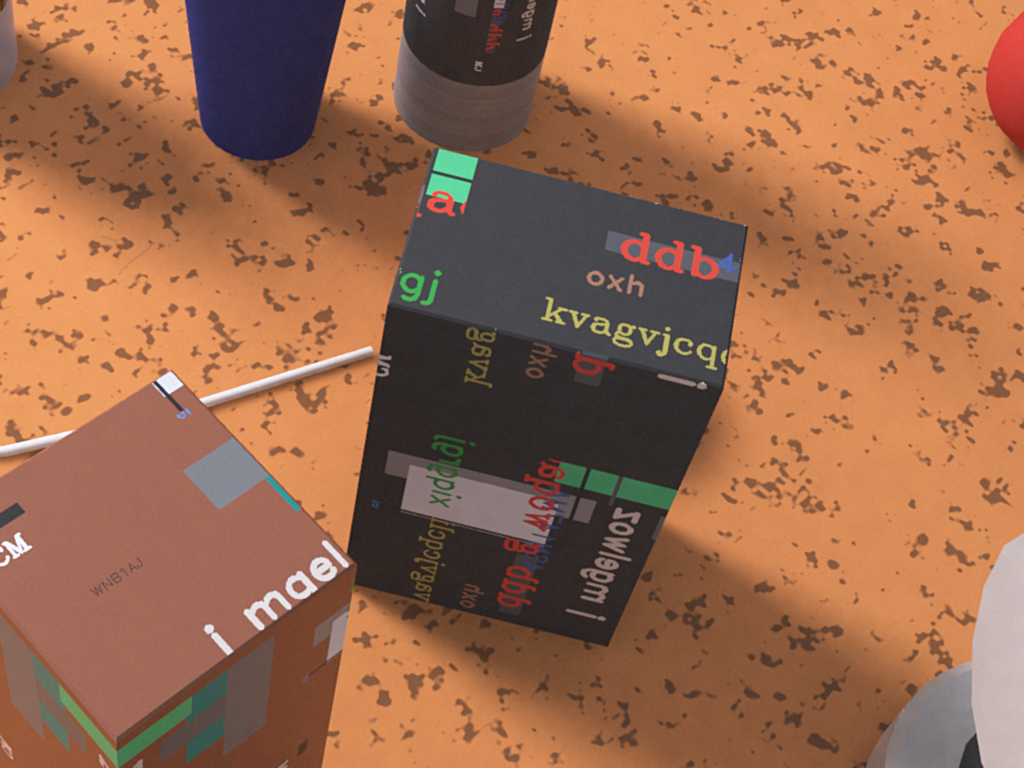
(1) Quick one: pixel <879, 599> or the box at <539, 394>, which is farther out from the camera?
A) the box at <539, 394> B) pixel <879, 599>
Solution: B)
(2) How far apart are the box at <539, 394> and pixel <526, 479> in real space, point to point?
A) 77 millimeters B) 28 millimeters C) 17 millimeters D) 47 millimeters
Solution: D)
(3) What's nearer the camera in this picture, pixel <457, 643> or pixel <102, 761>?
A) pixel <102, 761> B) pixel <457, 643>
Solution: A)
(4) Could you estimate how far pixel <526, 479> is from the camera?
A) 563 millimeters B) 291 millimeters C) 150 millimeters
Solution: A)
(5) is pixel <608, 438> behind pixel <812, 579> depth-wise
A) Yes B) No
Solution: B)
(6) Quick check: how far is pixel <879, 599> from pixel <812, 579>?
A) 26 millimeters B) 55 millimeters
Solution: A)
